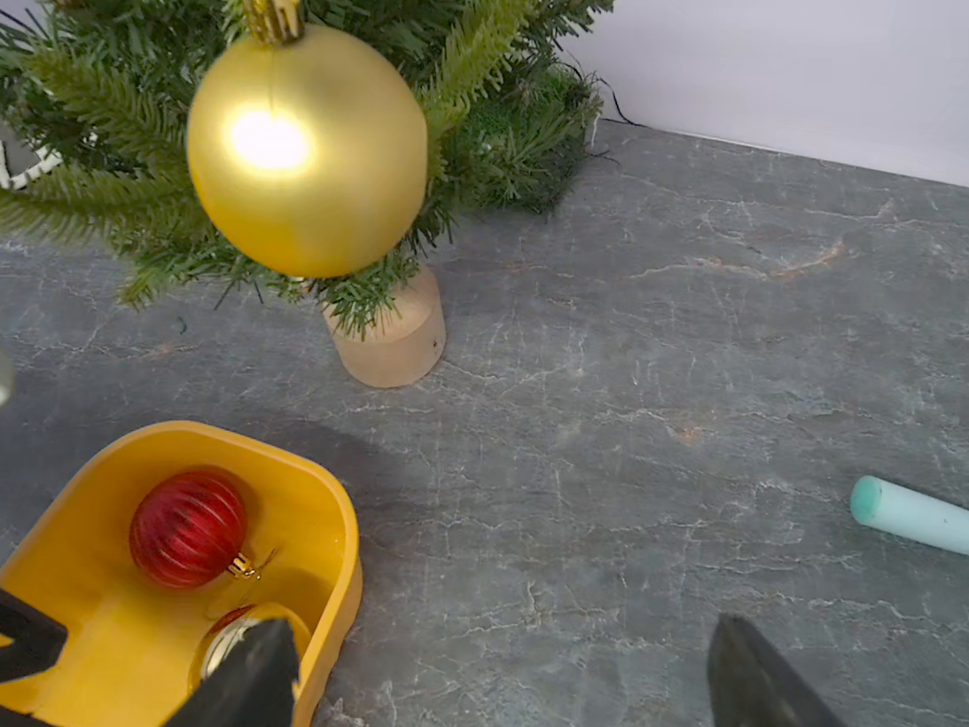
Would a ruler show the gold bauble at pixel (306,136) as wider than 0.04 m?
Yes
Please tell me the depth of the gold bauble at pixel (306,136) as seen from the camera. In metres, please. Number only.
0.131
